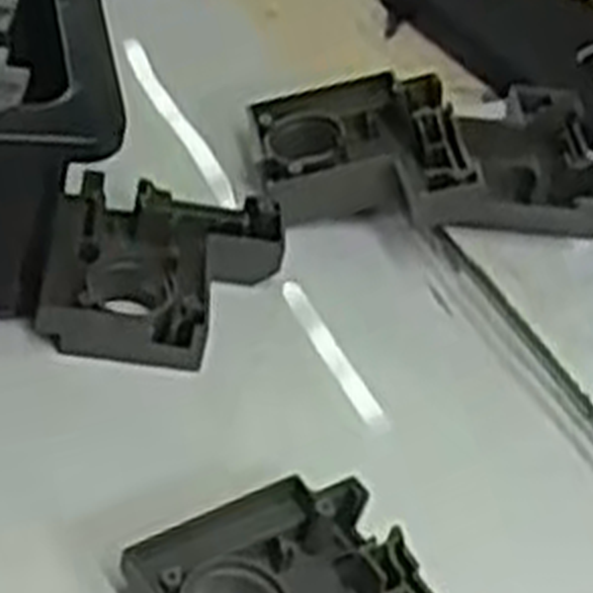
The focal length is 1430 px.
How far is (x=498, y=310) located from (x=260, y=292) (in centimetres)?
9.2

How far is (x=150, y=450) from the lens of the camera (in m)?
0.45

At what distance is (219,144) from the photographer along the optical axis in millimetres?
669

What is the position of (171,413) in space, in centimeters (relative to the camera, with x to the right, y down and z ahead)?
(-4.0, 3.8, 45.7)

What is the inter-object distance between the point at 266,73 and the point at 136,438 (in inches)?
10.61

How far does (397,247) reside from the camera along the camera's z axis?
1.812 feet

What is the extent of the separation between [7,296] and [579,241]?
0.23 meters

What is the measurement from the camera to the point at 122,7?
65.3 centimetres

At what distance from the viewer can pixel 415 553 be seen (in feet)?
1.39

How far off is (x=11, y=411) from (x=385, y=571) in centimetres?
12.9

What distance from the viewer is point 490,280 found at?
1.828 ft

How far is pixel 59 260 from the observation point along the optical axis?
0.51 meters

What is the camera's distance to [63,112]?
0.42 meters

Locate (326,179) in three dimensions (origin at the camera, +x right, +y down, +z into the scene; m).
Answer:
(0.011, -0.044, 0.542)

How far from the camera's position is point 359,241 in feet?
1.80

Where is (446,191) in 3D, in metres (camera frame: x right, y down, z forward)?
(0.053, -0.038, 0.521)
